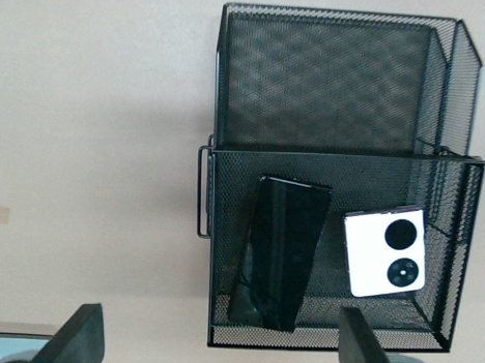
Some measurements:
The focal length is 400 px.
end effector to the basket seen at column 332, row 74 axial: 33.8 centimetres
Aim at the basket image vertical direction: up
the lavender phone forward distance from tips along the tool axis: 21.8 centimetres
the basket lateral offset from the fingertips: right by 11.2 centimetres
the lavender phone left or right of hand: right
